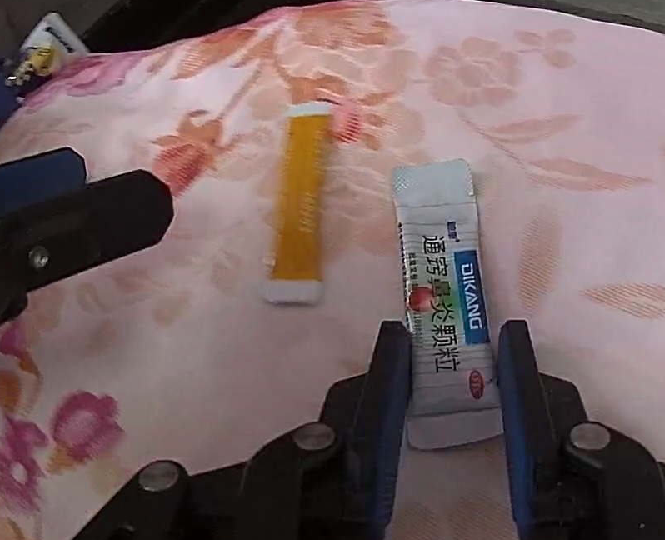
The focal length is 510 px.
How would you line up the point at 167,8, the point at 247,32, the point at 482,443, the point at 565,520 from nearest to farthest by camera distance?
1. the point at 565,520
2. the point at 482,443
3. the point at 247,32
4. the point at 167,8

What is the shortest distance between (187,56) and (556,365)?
205mm

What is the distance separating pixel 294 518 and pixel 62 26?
34.4 centimetres

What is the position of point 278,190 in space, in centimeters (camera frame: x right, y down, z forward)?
(-1.7, -2.4, 15.8)

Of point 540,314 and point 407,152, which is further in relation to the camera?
point 407,152

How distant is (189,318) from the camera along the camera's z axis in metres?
0.140

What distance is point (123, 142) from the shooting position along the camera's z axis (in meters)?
0.193

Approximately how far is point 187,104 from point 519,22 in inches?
5.29

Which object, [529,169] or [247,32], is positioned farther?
[247,32]

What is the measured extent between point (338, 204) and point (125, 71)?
0.172m

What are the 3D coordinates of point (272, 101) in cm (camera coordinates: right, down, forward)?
(-2.4, -6.0, 17.8)

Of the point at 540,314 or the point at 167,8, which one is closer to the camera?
the point at 540,314

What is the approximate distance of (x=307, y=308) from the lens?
0.135m

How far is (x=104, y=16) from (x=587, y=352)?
4.363ft

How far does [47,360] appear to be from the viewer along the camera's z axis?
14.0 centimetres

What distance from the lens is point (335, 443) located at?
0.082 m

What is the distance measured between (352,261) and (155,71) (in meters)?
0.159

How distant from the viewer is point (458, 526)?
0.317 ft

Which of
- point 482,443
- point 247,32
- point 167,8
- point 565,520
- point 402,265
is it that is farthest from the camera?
point 167,8

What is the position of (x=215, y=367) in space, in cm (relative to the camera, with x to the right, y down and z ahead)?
(-3.1, 2.5, 12.8)

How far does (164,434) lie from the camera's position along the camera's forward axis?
0.119m

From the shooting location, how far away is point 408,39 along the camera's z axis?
0.579ft

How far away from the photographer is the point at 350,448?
83 mm
